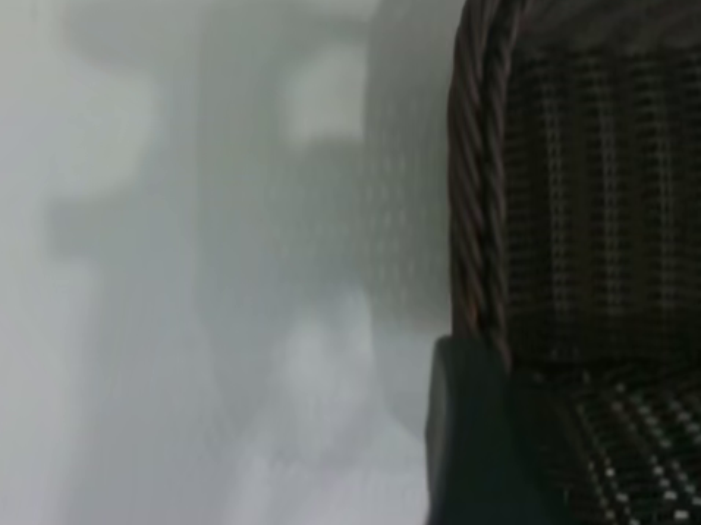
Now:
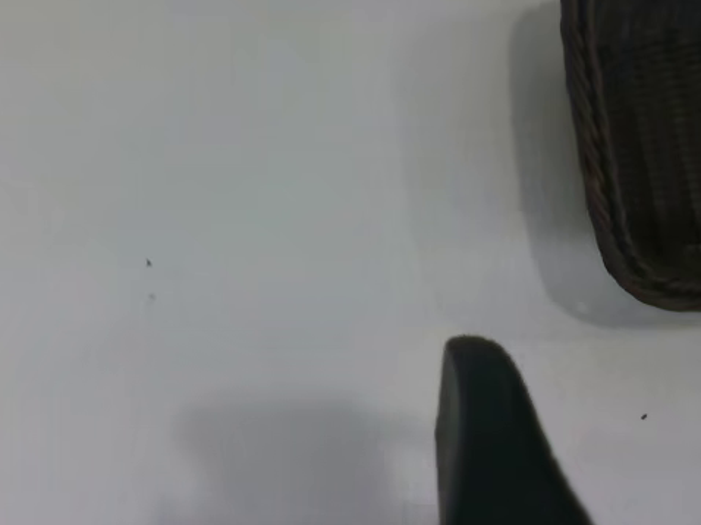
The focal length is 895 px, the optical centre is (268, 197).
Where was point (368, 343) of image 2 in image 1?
[131, 474]
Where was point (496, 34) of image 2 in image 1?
[356, 6]
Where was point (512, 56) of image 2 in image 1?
[376, 46]
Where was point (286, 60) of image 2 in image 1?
[16, 26]
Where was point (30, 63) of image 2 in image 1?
out of view
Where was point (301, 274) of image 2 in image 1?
[34, 374]
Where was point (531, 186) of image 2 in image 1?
[382, 254]
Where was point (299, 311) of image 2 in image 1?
[30, 428]
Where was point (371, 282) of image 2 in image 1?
[140, 387]
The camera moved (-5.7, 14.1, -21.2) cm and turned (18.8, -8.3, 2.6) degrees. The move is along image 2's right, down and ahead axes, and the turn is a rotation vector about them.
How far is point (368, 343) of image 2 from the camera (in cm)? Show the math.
In image 1: (131, 474)
Lens distortion: small
Corrected for the turn = (131, 474) rotated by (-18.8, 8.3, -2.6) degrees = (272, 846)
Disparity in y = 846 - 343 = 503 px
Pixels from centre = 846 - 197 = 649 px
Depth = (focal length * move down - pixels from centre * move ahead) / disparity = (895 * 14.1 - 649 * (-21.2)) / 503 = (12619.5 - (-13758.8)) / 503 = 26378.3 / 503 = 52.4 cm
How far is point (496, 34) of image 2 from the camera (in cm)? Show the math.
In image 1: (356, 6)
Lens distortion: small
Corrected for the turn = (356, 6) rotated by (-18.8, 8.3, -2.6) degrees = (486, 296)
Disparity in y = 296 - 34 = 262 px
Pixels from centre = 296 - 197 = 99 px
Depth = (focal length * move down - pixels from centre * move ahead) / disparity = (895 * 14.1 - 99 * (-21.2)) / 262 = (12619.5 - (-2098.8)) / 262 = 14718.3 / 262 = 56.2 cm
